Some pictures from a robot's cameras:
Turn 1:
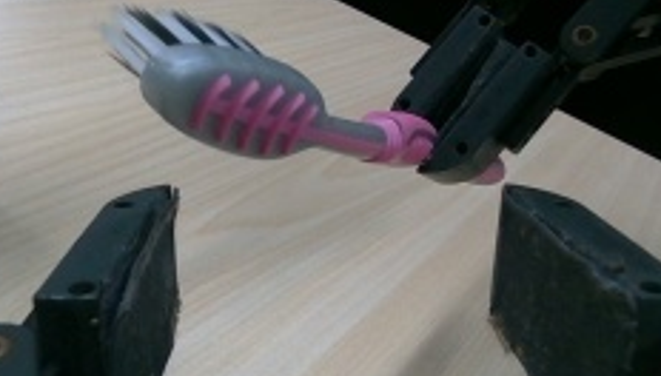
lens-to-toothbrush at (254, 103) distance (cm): 7.9
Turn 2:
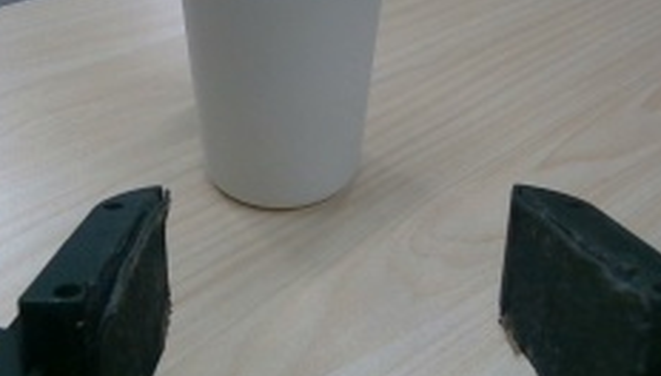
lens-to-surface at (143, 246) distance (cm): 8.4
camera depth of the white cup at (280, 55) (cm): 20.4
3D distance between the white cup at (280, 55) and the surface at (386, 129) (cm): 11.2
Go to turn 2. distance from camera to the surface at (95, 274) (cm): 7.2
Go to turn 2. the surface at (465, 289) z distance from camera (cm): 22.8
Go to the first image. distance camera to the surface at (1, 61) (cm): 30.0
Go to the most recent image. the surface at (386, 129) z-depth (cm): 30.6
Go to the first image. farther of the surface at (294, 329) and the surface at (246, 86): surface at (294, 329)
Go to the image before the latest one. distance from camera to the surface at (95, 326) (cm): 6.5
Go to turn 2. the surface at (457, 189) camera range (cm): 27.2
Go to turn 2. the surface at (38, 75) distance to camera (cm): 33.6
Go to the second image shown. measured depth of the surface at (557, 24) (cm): 40.4
